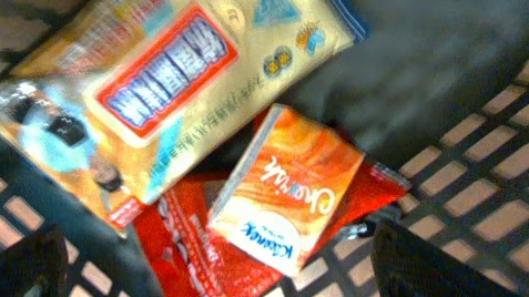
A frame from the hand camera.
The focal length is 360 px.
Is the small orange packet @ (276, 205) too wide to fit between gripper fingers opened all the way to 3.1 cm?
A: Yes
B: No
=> A: Yes
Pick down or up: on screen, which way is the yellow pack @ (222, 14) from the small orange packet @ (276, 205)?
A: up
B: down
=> A: up
